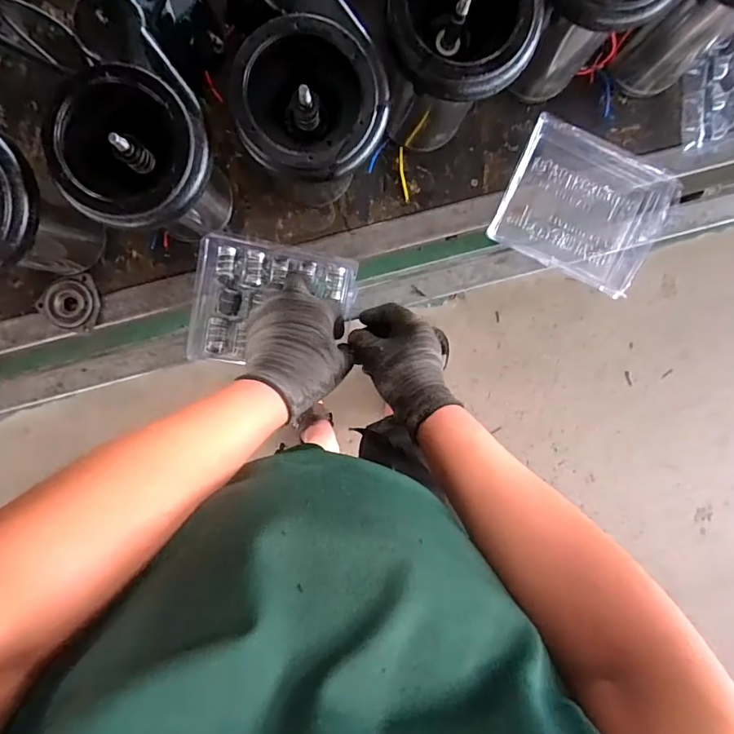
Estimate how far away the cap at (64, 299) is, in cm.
54.9
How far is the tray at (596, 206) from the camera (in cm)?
54.6
